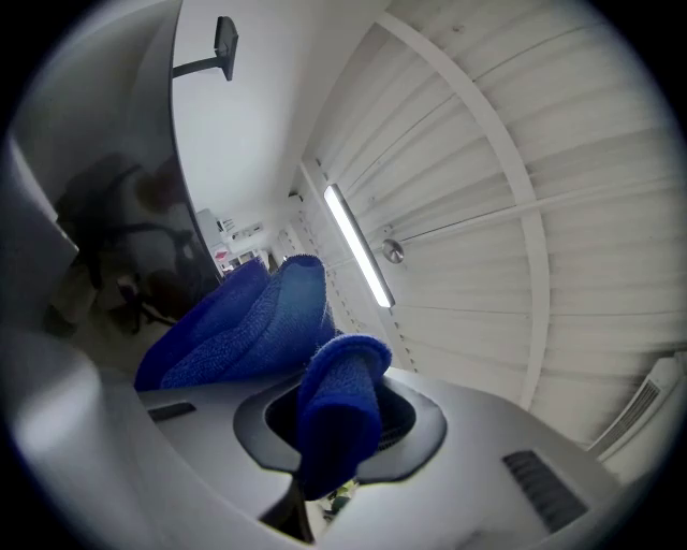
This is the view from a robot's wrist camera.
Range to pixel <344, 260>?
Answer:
2.53 metres.
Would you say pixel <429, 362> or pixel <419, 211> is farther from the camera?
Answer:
Pixel <429, 362>.
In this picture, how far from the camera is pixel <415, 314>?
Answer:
1.78 metres.
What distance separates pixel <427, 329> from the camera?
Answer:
1.72 metres.
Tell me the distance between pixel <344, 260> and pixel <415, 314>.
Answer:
1.33 metres.
